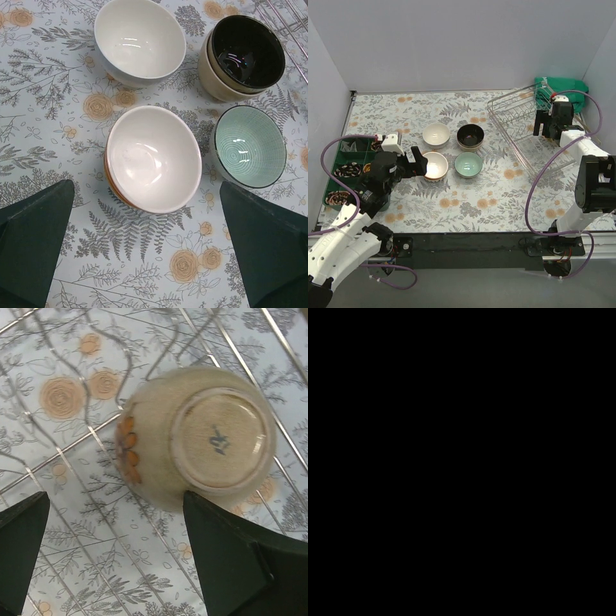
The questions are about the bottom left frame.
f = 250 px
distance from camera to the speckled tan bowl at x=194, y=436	14 cm.
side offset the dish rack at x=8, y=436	Left: 10 cm.
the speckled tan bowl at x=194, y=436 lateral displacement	Right: 4 cm.
